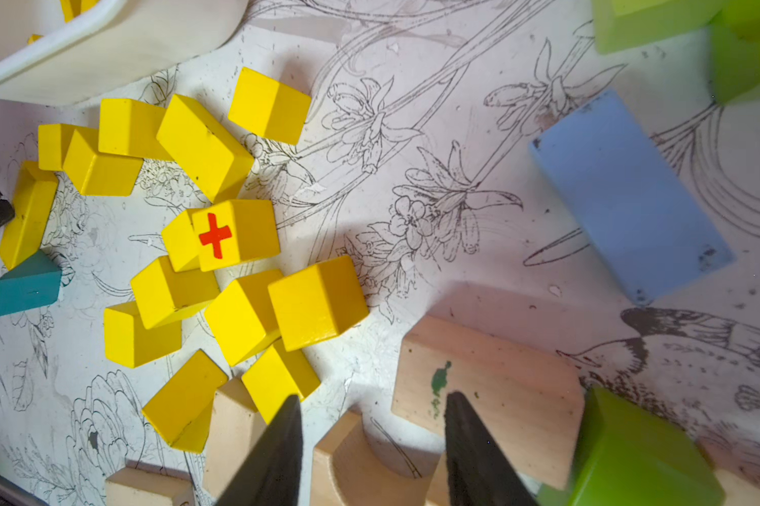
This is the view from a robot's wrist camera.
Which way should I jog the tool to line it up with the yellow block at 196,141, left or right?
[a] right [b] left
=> b
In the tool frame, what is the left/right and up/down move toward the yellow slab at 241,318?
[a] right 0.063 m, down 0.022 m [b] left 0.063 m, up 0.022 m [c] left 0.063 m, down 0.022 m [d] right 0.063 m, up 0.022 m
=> c
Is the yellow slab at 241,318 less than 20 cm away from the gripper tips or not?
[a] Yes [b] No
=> a
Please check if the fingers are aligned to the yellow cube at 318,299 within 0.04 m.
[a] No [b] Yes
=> b
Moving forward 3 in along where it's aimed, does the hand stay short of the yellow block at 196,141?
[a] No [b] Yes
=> b
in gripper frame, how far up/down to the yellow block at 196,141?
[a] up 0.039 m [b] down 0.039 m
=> a
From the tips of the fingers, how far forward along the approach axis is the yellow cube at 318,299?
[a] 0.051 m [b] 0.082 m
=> a
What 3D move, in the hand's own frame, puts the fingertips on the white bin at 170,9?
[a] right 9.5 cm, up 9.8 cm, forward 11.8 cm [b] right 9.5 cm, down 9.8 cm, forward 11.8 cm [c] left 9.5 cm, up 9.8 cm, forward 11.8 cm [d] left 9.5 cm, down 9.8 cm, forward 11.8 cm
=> c
